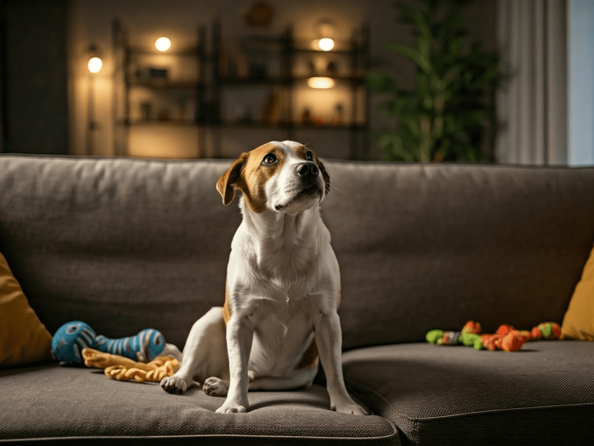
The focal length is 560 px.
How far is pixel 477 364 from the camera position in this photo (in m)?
1.40

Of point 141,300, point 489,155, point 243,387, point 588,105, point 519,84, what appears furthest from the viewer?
point 489,155

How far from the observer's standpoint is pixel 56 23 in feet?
17.4

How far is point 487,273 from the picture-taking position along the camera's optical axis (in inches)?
71.8

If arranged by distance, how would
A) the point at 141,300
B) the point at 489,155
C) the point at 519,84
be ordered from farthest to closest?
the point at 489,155 → the point at 519,84 → the point at 141,300

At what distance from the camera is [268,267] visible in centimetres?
131

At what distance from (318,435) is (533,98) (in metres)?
3.50

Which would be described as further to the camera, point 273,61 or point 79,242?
point 273,61

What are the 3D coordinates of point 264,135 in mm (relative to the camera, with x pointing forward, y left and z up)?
(5688, 329, 895)

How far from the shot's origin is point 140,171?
1.82 meters

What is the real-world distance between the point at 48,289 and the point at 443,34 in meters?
3.48

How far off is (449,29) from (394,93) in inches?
52.1

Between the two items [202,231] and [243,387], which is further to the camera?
[202,231]

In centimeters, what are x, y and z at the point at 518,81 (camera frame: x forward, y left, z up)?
(405, -162, 103)

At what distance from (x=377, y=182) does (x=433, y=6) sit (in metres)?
2.86

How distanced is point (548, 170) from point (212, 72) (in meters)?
4.24

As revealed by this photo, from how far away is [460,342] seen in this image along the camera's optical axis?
5.58ft

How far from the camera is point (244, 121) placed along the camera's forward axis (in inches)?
216

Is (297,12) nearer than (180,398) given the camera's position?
No

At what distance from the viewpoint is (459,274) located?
5.94ft

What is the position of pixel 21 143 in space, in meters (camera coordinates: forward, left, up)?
(5.24, 2.58, 0.74)

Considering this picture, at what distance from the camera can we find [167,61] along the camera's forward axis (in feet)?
18.4

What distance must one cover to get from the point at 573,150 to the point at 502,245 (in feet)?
6.73
